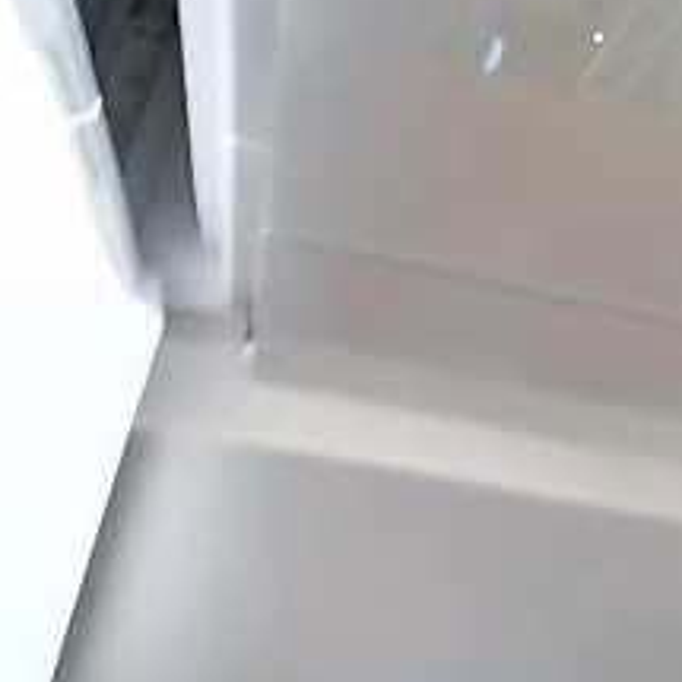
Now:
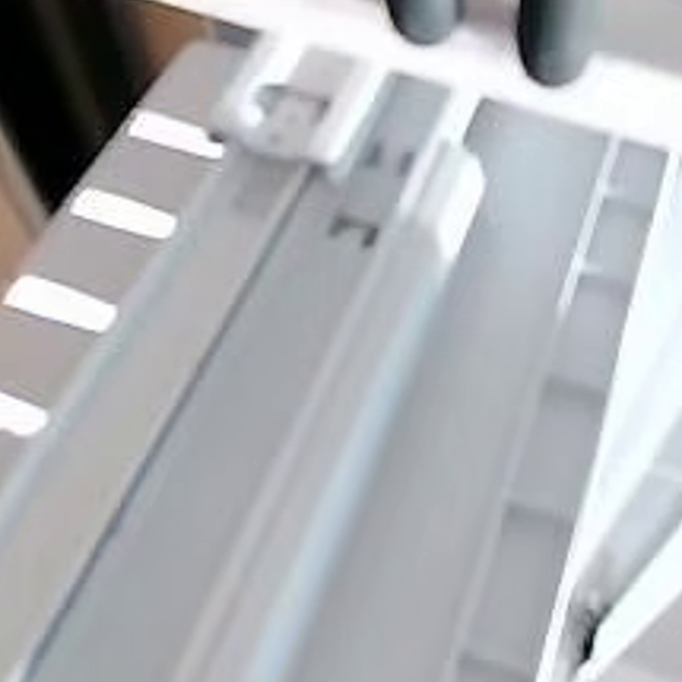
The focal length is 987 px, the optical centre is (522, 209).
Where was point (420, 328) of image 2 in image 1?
out of view
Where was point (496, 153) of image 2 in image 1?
out of view
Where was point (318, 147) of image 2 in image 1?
out of view
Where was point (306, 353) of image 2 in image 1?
out of view
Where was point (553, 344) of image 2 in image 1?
out of view
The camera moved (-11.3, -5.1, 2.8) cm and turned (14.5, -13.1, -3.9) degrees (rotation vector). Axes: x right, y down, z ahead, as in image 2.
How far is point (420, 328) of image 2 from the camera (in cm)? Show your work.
Match in image 1: out of view, so can't triangulate
Depth: about 27.5 cm
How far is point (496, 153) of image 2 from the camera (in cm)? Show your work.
Match in image 1: out of view, so can't triangulate
Depth: about 32.2 cm
